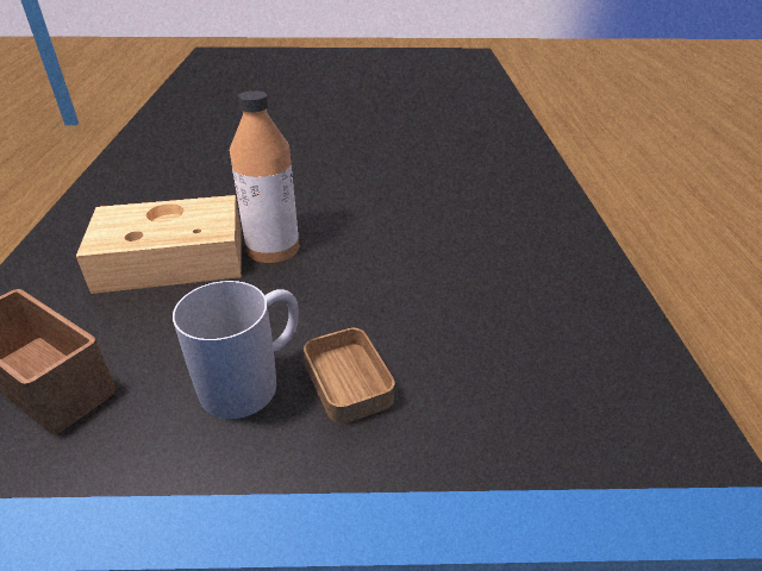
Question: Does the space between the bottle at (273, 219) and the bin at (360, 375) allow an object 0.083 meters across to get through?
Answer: Yes

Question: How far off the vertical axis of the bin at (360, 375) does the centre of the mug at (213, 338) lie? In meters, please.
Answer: 0.105

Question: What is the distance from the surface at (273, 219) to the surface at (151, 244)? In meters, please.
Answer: 0.138

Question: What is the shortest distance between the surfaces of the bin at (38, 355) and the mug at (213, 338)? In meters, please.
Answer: 0.076

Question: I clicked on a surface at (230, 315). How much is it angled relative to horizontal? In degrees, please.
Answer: 89

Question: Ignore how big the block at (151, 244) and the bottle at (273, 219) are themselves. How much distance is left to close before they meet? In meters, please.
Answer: 0.006

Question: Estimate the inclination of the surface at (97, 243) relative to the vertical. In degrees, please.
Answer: 90

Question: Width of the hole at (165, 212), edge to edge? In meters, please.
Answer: 0.044

